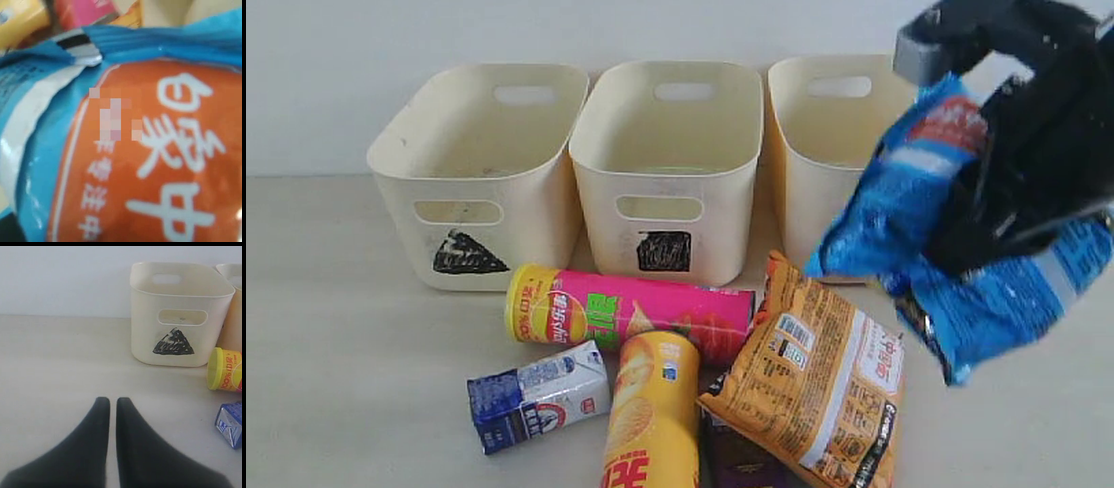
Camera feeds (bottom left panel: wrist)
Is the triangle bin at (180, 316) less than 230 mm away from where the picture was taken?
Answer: Nope.
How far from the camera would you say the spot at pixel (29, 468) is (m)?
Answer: 0.06 m.
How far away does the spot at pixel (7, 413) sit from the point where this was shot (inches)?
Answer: 15 in.
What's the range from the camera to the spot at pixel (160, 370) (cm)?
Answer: 48 cm.
